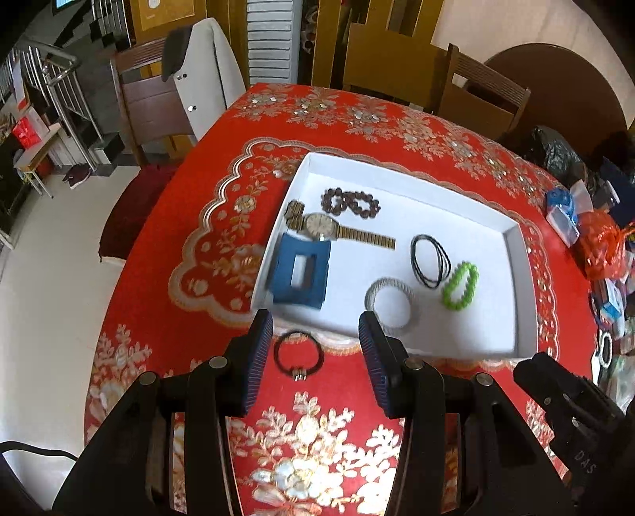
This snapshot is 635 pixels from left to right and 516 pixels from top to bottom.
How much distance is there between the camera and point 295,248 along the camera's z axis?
0.23 meters

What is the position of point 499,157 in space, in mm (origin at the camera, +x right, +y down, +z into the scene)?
(439, -243, 422)

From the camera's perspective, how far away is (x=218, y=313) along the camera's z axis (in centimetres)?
22.3

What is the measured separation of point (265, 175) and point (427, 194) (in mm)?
220

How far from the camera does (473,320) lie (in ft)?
0.78

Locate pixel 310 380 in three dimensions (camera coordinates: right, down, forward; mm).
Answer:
(-4, 109, 204)

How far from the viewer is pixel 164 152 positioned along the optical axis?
1331mm

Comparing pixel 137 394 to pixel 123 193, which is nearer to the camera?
pixel 137 394

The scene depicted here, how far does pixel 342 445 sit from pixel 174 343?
0.618 ft

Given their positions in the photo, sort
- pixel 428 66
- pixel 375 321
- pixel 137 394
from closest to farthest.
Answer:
pixel 137 394 < pixel 375 321 < pixel 428 66

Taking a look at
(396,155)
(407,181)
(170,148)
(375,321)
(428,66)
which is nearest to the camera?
(375,321)

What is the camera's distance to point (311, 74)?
2.613 ft

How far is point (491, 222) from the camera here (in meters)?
0.30

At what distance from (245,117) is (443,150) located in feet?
1.23

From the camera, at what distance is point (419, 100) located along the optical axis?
0.73m

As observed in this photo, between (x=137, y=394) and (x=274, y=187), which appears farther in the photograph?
(x=274, y=187)

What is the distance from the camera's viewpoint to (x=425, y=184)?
28.8cm

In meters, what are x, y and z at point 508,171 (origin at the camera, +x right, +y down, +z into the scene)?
(0.445, -0.203, 0.402)

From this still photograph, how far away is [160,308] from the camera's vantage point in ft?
0.72

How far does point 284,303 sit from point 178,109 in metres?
0.79

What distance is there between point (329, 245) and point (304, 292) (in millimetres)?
51

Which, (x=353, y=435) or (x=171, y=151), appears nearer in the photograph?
(x=353, y=435)

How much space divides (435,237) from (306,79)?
108.9 cm
